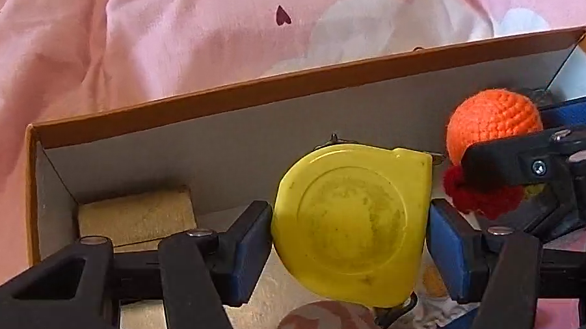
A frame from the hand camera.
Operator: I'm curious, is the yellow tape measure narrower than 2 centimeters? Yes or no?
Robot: no
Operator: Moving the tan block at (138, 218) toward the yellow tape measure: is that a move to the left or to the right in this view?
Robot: right
